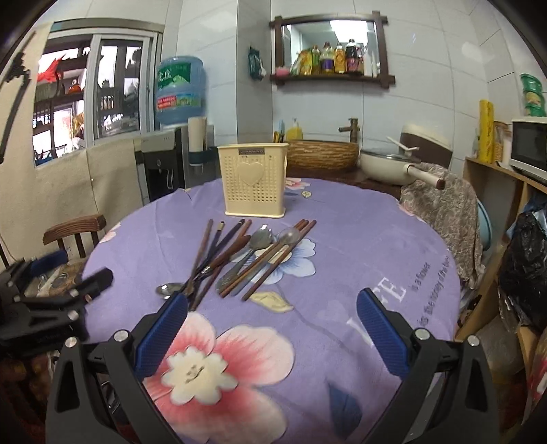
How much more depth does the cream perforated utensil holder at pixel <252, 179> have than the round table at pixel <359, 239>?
8.3 centimeters
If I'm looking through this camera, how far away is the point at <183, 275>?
26.8 centimeters
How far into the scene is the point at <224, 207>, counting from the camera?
51.4 centimeters
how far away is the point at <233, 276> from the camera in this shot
26.7 centimeters
